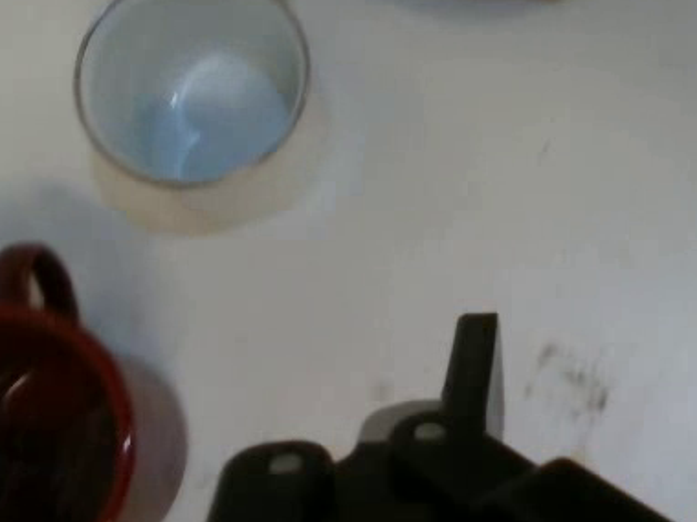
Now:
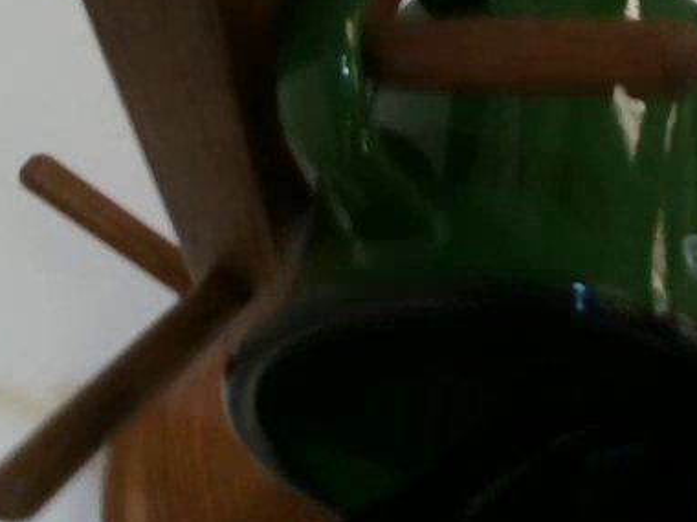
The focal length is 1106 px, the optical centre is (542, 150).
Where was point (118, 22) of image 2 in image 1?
out of view
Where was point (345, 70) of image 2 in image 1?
out of view
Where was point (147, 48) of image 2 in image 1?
out of view
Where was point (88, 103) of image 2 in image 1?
out of view
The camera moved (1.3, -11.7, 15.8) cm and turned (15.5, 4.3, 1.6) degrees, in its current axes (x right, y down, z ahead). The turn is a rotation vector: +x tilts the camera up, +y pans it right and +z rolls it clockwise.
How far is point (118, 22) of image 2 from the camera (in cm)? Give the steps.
In image 1: out of view, so can't triangulate
Depth by eye ≈ 14.4 cm
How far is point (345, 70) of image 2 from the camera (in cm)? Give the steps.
In image 1: out of view, so can't triangulate
Depth by eye ≈ 14.2 cm
